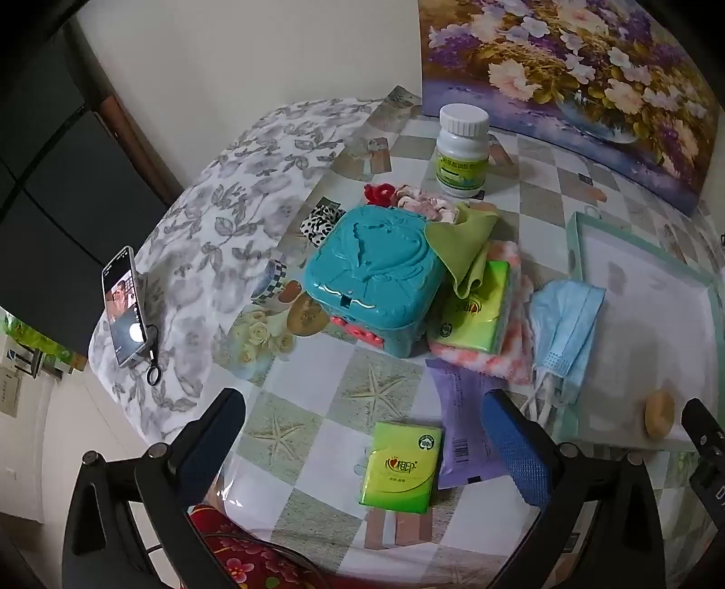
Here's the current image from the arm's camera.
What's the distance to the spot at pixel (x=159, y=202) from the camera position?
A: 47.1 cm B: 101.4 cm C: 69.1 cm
B
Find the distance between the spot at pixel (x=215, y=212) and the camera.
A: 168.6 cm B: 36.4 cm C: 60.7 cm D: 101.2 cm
B
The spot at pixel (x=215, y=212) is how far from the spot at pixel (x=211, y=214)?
0.7 cm
